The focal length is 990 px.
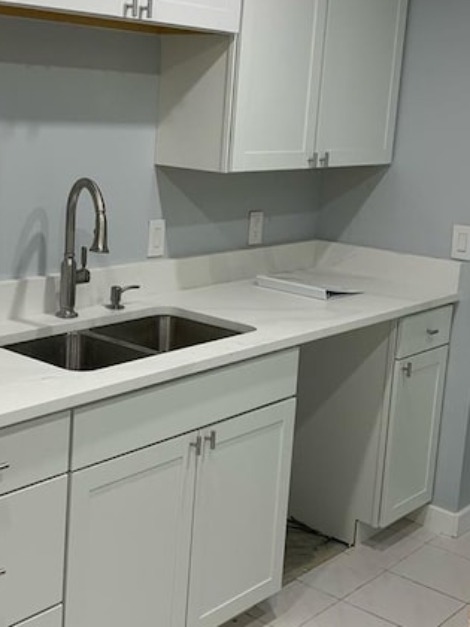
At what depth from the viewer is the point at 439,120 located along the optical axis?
3561mm

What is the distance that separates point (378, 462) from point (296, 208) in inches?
39.7

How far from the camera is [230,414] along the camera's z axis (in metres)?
2.63

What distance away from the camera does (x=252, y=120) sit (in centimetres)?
301

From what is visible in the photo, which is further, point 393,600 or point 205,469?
point 393,600

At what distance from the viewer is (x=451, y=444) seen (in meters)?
3.71

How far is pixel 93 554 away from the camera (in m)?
2.30

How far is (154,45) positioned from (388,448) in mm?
1565

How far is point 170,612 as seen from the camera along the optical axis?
258 centimetres

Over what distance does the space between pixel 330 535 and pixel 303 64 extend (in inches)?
65.1

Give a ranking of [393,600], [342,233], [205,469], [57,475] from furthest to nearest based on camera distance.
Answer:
[342,233], [393,600], [205,469], [57,475]

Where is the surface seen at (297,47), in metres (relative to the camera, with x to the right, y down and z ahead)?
(0.20, -0.84, 3.10)

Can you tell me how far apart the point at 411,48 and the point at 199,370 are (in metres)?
1.73

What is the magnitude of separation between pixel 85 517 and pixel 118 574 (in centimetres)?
22

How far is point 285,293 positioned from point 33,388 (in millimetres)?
1396

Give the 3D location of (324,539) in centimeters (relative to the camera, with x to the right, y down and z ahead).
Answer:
(32, 81, 360)

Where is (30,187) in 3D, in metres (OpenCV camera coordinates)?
(-0.57, -0.35, 2.70)

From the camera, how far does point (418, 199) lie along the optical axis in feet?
12.0

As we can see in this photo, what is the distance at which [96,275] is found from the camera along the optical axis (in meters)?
2.95

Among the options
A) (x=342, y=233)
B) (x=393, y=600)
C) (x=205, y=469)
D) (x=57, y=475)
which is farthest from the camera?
(x=342, y=233)

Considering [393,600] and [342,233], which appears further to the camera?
[342,233]

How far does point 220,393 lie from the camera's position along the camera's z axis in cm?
257

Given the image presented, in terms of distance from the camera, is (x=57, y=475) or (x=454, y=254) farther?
(x=454, y=254)
